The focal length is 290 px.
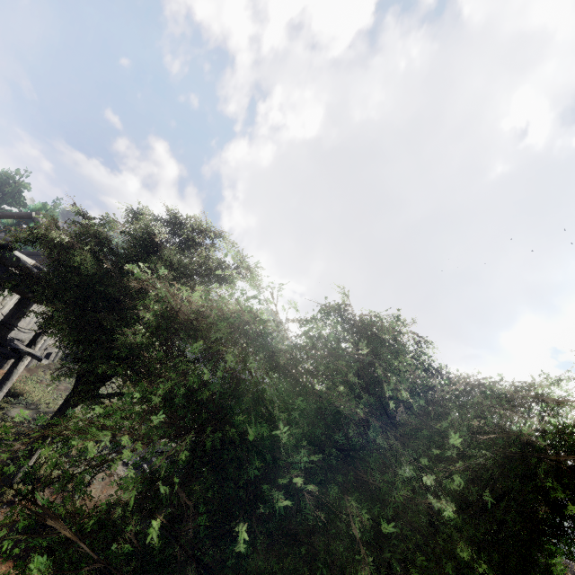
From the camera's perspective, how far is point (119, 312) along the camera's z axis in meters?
8.01

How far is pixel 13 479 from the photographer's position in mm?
8070

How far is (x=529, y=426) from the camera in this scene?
2.74m

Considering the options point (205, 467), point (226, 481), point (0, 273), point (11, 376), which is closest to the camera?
point (205, 467)

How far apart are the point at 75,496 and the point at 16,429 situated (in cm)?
402

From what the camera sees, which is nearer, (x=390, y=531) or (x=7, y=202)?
(x=390, y=531)

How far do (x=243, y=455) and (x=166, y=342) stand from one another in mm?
1914

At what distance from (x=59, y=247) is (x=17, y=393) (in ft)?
35.0

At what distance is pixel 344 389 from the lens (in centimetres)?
326

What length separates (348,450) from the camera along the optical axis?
2.07 m

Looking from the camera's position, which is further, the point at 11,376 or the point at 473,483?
the point at 11,376

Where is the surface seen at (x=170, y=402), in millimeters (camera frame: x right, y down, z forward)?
(-945, 930, 2316)

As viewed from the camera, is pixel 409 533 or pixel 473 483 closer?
pixel 409 533

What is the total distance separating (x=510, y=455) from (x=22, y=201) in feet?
145

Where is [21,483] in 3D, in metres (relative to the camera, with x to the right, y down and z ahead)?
(-7.42, 5.47, 8.01)

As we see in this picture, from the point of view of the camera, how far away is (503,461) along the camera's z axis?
10.8ft

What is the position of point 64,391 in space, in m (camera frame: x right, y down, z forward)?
(-11.75, 5.46, 15.13)

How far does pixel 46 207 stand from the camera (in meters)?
26.4

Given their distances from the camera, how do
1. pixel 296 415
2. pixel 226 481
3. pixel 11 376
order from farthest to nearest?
pixel 11 376 > pixel 296 415 > pixel 226 481

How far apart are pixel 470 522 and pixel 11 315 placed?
13.7m

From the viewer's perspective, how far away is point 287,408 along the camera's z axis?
2.22 meters

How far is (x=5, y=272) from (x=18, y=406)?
7.20 meters

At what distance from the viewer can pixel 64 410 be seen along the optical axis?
8391 millimetres
